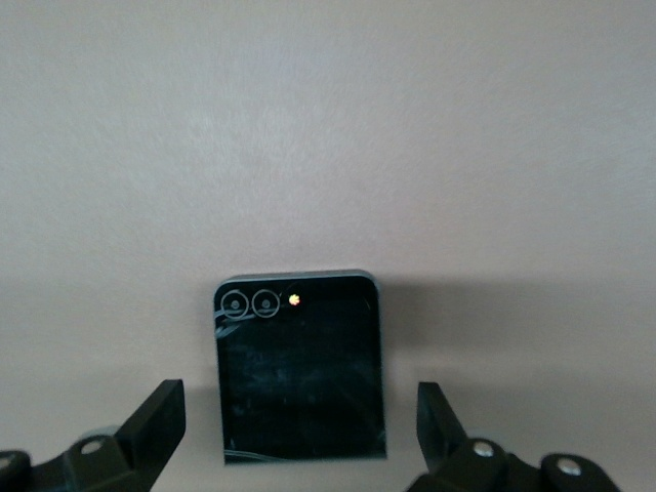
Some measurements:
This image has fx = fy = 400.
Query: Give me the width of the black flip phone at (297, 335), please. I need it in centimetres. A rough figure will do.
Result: Somewhere near 7 cm.
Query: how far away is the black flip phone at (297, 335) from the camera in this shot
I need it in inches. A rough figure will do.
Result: 7 in from the camera.
